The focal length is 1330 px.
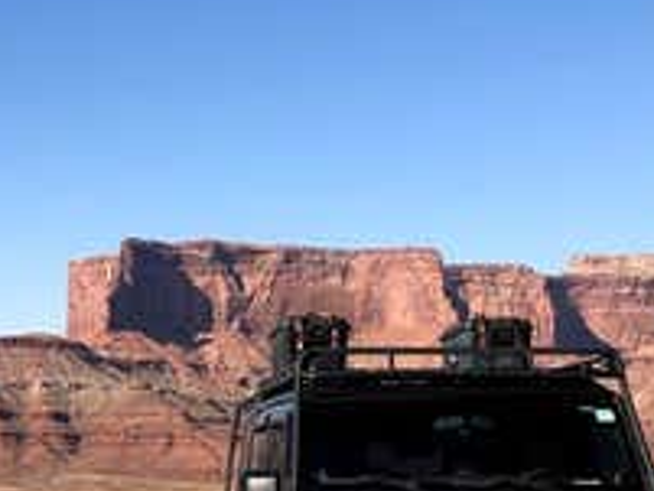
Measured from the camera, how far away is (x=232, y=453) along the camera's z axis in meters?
8.59

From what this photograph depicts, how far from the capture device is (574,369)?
24.7 feet

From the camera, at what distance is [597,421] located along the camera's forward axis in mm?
7490

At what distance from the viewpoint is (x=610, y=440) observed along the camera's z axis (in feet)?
24.3
